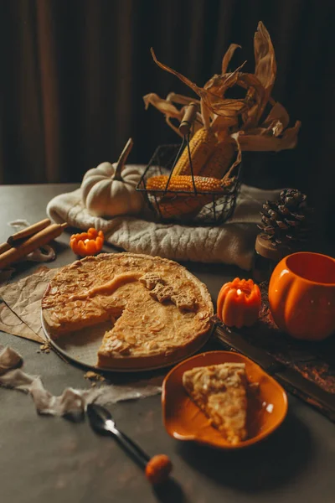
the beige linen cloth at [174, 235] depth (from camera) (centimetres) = 116.3
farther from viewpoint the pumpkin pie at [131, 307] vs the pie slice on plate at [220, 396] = pumpkin pie
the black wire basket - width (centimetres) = 18.0
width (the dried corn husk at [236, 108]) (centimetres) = 28.6
